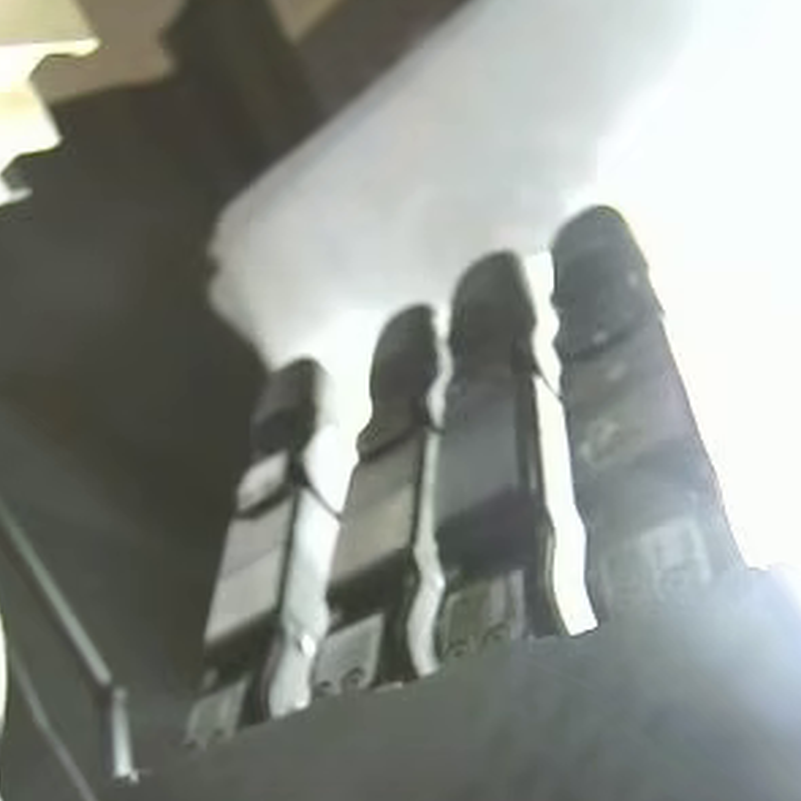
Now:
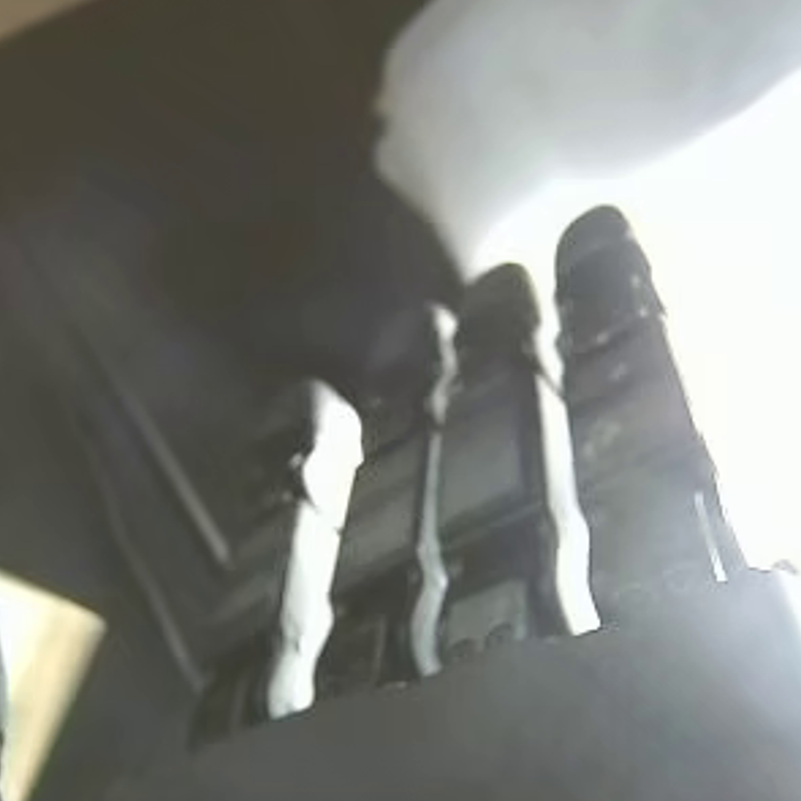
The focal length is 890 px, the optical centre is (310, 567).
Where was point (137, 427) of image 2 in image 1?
out of view
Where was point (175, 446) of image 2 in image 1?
[30, 532]
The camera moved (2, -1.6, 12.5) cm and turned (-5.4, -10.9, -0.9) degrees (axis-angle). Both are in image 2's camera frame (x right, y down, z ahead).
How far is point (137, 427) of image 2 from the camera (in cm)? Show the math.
Same point in image 1: out of view, so can't triangulate
Depth ≈ 89.3 cm
